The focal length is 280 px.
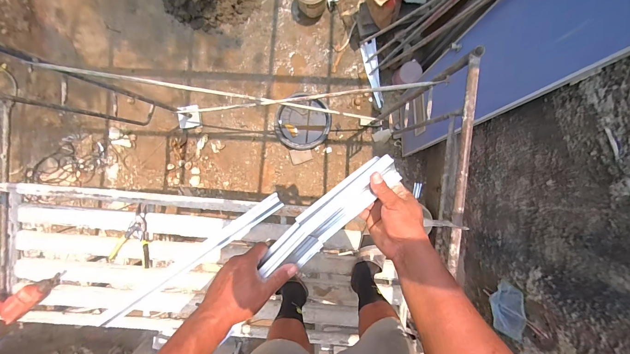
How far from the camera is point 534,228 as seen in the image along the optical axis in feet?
4.670

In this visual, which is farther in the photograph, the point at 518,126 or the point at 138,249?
the point at 518,126

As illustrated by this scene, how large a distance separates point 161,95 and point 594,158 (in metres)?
2.896

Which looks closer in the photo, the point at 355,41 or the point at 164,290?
the point at 164,290

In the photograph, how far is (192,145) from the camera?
2.647 meters

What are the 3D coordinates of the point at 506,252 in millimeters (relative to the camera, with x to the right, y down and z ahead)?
(1100, 437, 1632)

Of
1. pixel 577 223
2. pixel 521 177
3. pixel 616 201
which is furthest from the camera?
pixel 521 177

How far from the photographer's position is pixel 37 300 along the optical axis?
1.023 m

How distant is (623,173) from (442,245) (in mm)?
661

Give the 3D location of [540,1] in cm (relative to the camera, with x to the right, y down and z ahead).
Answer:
(99.1, -77.4, 124.7)

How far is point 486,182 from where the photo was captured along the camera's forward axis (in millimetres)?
1827

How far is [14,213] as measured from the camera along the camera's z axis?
3.448 feet

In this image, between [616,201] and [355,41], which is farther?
[355,41]

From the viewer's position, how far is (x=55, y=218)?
1.071m

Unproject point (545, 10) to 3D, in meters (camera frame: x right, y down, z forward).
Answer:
(1.004, -0.727, 1.236)

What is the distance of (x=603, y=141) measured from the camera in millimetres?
1069

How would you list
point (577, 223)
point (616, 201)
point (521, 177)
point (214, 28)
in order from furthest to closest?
point (214, 28), point (521, 177), point (577, 223), point (616, 201)

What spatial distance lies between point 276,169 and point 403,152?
1.201 m

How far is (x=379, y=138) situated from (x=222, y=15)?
5.775ft

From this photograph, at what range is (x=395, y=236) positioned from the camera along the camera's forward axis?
390 millimetres

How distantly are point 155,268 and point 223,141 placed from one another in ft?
5.718

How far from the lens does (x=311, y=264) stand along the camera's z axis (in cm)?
108.3

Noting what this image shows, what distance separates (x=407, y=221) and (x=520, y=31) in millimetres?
1534
